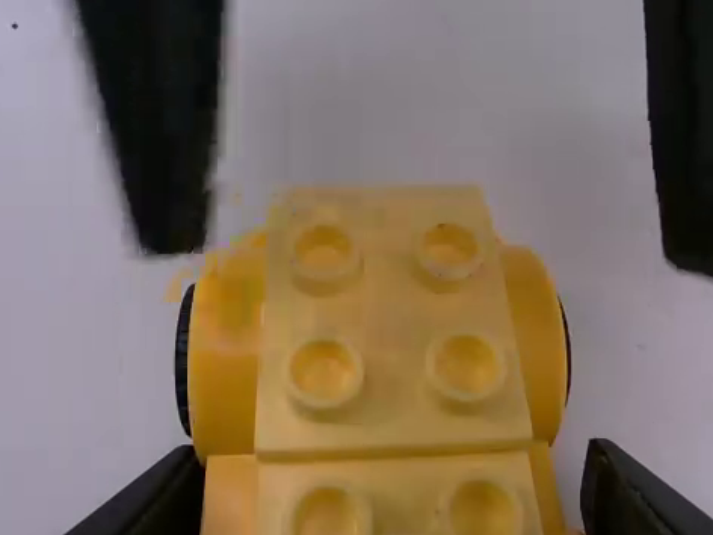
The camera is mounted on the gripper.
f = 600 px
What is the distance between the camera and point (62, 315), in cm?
12.2cm

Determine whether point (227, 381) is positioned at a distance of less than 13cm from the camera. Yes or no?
yes

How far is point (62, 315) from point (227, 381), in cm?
5.8cm

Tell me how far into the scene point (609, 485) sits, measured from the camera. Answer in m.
0.081m

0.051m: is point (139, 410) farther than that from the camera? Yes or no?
yes

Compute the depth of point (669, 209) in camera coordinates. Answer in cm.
7.1cm

